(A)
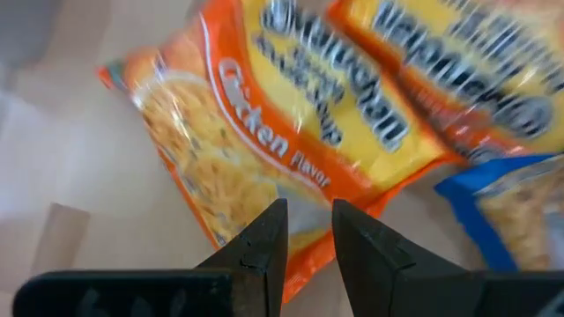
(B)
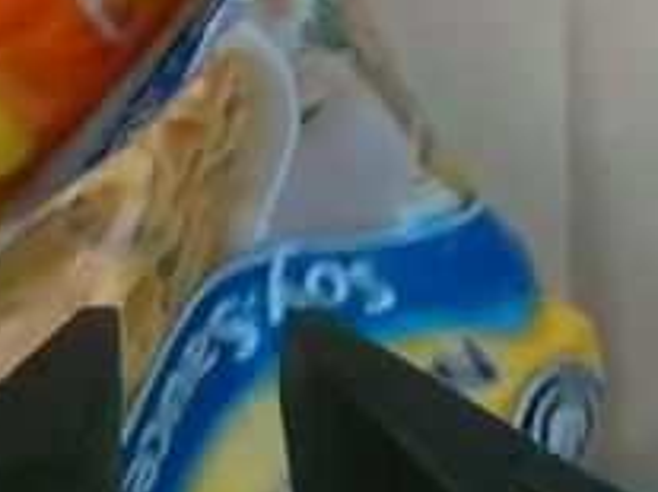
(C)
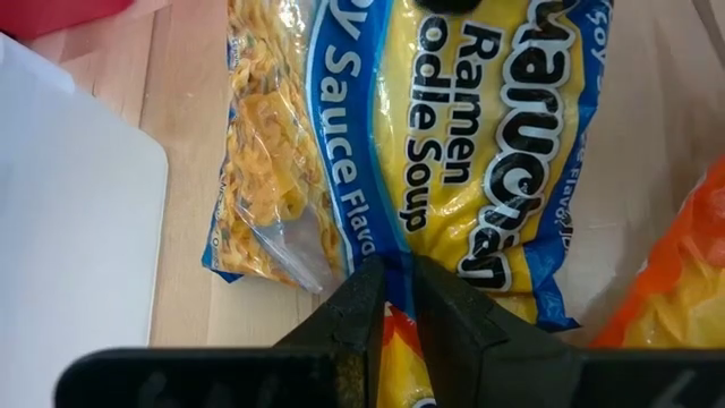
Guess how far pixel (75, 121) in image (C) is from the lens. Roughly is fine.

14 centimetres

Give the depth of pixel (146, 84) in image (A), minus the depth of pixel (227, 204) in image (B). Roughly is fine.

-3 centimetres

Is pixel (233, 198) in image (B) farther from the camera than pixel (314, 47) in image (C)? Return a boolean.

true

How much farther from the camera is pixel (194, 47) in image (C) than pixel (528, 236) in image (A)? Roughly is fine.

7 centimetres

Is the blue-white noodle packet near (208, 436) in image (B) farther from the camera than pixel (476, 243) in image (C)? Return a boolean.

true

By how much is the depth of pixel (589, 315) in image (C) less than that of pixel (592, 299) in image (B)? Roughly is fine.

12 centimetres

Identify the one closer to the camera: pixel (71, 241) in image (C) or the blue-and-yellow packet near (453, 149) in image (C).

the blue-and-yellow packet near (453, 149) in image (C)

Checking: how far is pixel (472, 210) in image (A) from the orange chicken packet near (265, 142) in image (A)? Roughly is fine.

9 centimetres

